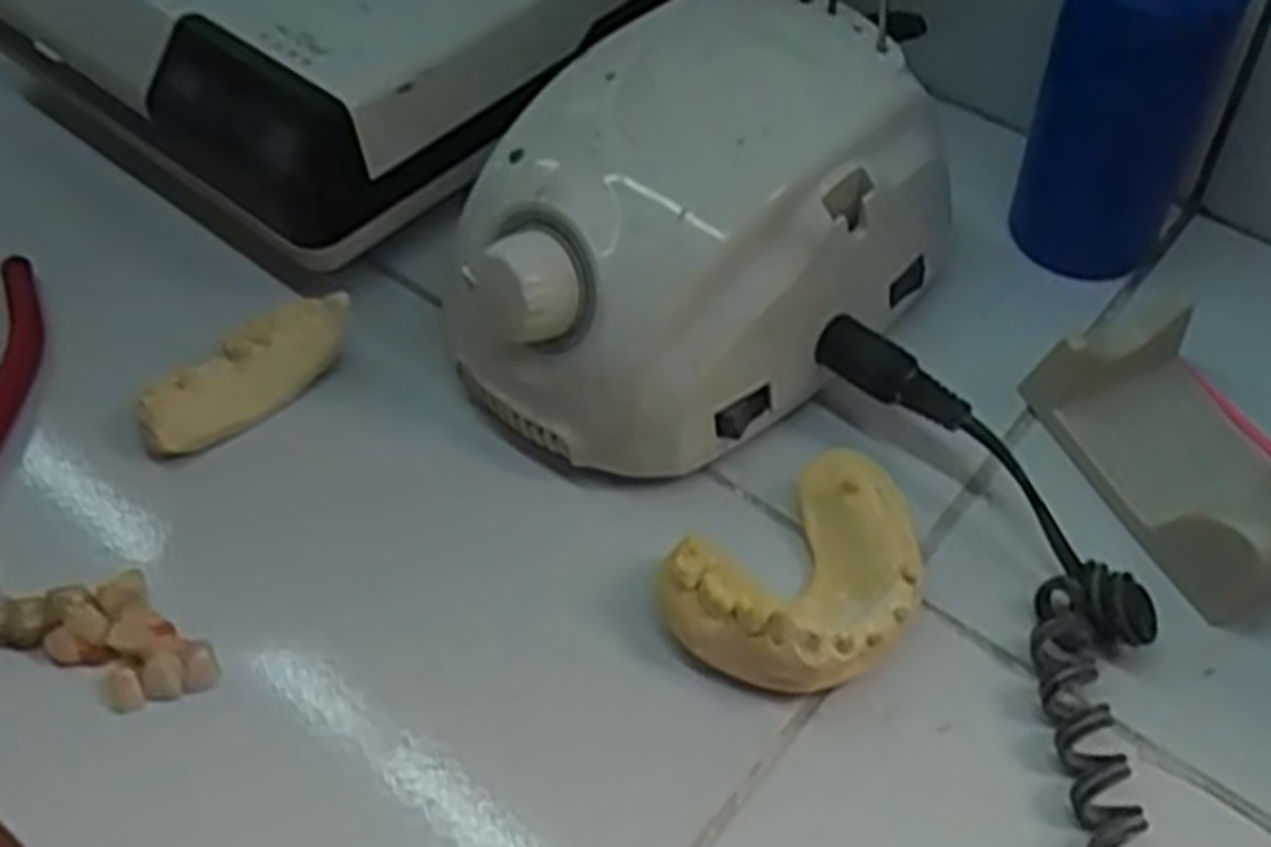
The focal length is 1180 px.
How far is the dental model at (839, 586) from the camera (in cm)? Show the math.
Edges: (678, 644), (906, 503)
True size ≈ 6.8 cm
Apparent size = √((906 - 678)² + (644 - 503)²) = 268 px
Distance = focal length · true size / apparent size = 1180 · 6.8 / 268 = 29.9 cm
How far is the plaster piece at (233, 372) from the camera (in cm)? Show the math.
Edges: (141, 438), (350, 304)
True size ≈ 7.0 cm
Apparent size = √((350 - 141)² + (438 - 304)²) = 248 px
Distance = focal length · true size / apparent size = 1180 · 7.0 / 248 = 33.3 cm
